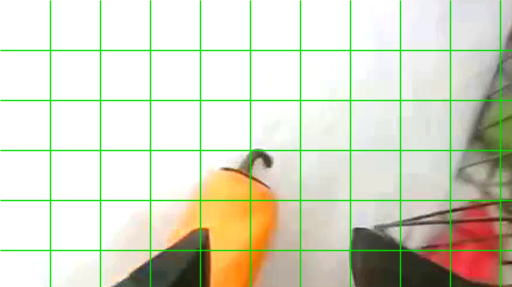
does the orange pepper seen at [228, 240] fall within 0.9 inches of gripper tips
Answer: Nope
